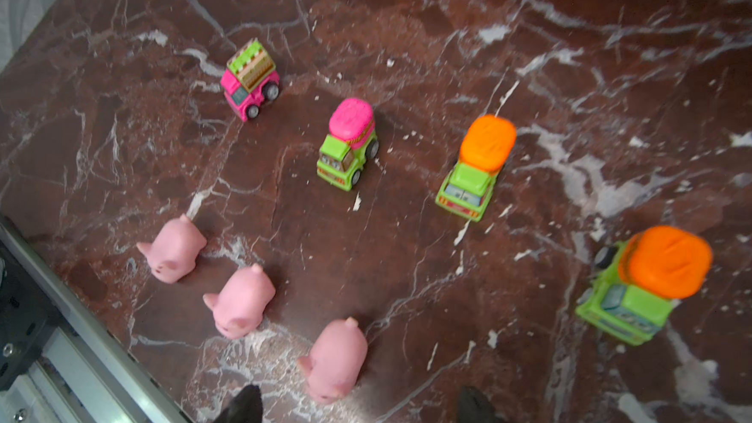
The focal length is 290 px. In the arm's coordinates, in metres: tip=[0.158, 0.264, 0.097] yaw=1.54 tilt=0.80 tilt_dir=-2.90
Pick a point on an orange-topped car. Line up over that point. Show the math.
Orange-topped car: pixel (654, 268)
Spot straight below the gripper: (391, 366)
Gap right in the picture ≈ 0.125 m
Gap up in the picture ≈ 0.045 m
Picture right, in the arm's axes = (cos(yaw), sin(yaw)) = (cos(1.54), sin(1.54)) = (0.031, 1.000)
Picture up, in the arm's axes = (-sin(yaw), cos(yaw)) = (-1.000, 0.031)
Move = gap right × picture right + gap up × picture up = 0.125 × (0.031, 1.000) + 0.045 × (-1.000, 0.031) = (-0.041, 0.126) m
Target = tip + move = (0.158, 0.264) + (-0.041, 0.126) = (0.117, 0.390) m
Length of the move = √((-0.041)² + 0.126²) = 0.133 m
Lined up already (within 0.02 m)? 0.133 ≥ 0.02, so no
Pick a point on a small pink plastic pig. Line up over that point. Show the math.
Small pink plastic pig: pixel (333, 364)
Spot straight below the gripper: (391, 366)
Gap right in the picture ≈ -0.029 m
Gap up in the picture ≈ 0.003 m
Picture right, in the arm's axes = (cos(yaw), sin(yaw)) = (cos(1.54), sin(1.54)) = (0.031, 1.000)
Picture up, in the arm's axes = (-sin(yaw), cos(yaw)) = (-1.000, 0.031)
Move = gap right × picture right + gap up × picture up = -0.029 × (0.031, 1.000) + 0.003 × (-1.000, 0.031) = (-0.004, -0.029) m
Target = tip + move = (0.158, 0.264) + (-0.004, -0.029) = (0.154, 0.235) m
Length of the move = √((-0.004)² + (-0.029)²) = 0.029 m
Lined up already (within 0.02 m)? 0.029 ≥ 0.02, so no
